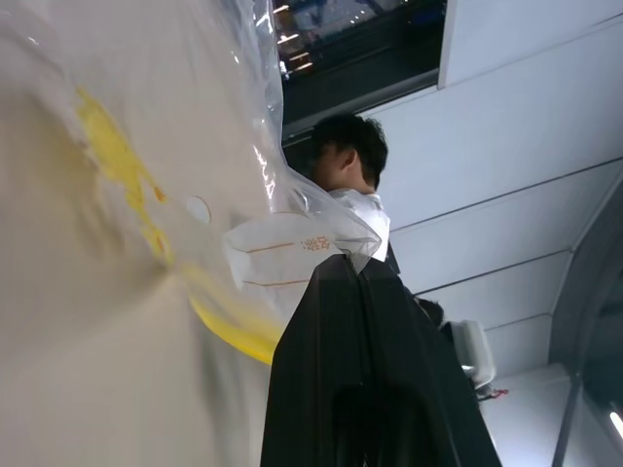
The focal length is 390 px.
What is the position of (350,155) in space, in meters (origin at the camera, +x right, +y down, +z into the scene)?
(0.094, -0.200, 0.941)

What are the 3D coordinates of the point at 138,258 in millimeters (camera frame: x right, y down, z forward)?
(-95, 12, 211)

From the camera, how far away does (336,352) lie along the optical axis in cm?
6.4

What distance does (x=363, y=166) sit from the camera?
3.104 ft

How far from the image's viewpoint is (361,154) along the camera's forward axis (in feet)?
3.093

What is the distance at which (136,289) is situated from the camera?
0.674 feet

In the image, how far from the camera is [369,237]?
107 millimetres

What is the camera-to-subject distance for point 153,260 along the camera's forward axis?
0.717ft

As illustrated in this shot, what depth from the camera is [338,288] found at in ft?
0.253

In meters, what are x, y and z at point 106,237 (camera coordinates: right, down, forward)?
(-0.106, 0.000, 0.198)

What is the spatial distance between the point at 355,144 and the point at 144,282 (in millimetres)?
798

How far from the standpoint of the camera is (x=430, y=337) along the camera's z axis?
6.6cm

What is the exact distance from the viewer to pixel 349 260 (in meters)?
0.093
